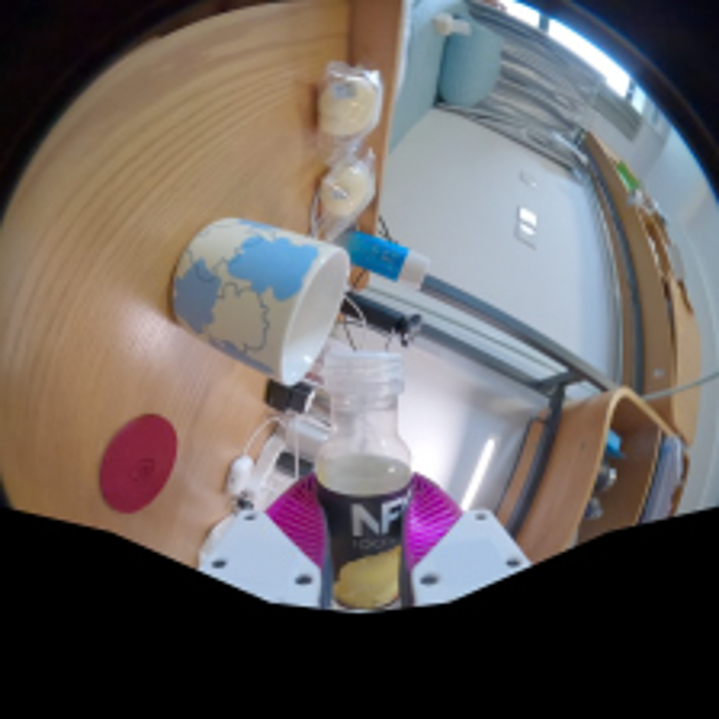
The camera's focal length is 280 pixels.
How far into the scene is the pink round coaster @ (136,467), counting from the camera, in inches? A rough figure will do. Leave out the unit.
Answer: 5
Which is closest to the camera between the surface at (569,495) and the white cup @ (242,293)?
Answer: white cup @ (242,293)
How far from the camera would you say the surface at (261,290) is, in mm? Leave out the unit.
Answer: 115
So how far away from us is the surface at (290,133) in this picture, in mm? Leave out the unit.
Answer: 155
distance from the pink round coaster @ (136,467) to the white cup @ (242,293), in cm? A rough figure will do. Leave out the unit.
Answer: 15
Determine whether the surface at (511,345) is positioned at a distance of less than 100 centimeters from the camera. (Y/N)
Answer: Y
